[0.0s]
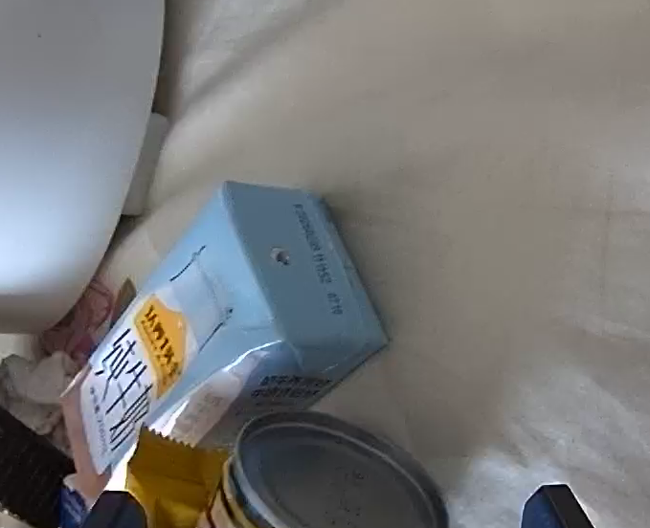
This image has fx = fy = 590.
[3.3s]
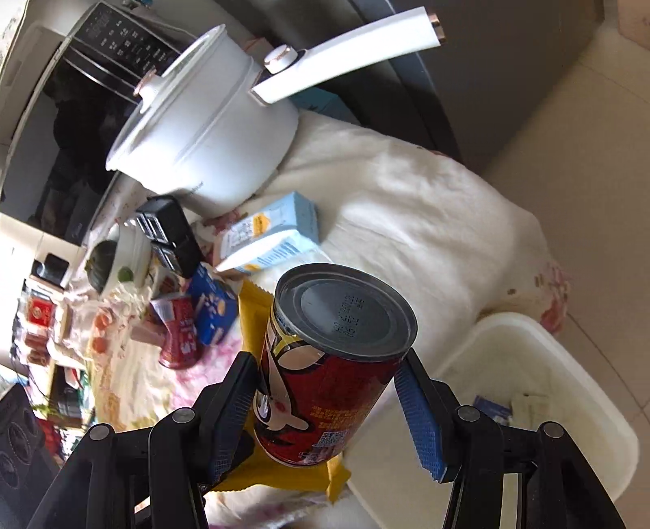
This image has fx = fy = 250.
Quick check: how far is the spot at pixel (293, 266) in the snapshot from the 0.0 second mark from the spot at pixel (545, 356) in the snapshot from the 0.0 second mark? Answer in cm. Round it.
The distance is about 6 cm.
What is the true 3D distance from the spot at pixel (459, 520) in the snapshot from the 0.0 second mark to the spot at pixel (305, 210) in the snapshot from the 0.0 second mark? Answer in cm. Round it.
About 8 cm, straight-line.
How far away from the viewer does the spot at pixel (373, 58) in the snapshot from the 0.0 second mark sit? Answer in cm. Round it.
Its depth is about 17 cm.
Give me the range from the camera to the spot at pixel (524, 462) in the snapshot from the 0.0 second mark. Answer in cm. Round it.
13 cm, roughly.
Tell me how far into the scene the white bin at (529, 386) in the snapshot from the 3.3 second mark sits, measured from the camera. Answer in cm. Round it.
That's 18 cm.
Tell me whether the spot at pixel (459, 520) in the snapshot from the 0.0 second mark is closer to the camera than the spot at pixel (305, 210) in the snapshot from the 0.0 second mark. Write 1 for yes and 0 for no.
1
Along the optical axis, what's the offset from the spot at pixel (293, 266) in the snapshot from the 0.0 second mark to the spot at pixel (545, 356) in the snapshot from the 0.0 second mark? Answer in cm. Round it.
About -3 cm.
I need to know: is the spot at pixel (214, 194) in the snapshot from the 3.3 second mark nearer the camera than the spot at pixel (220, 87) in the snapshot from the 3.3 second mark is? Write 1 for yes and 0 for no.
0
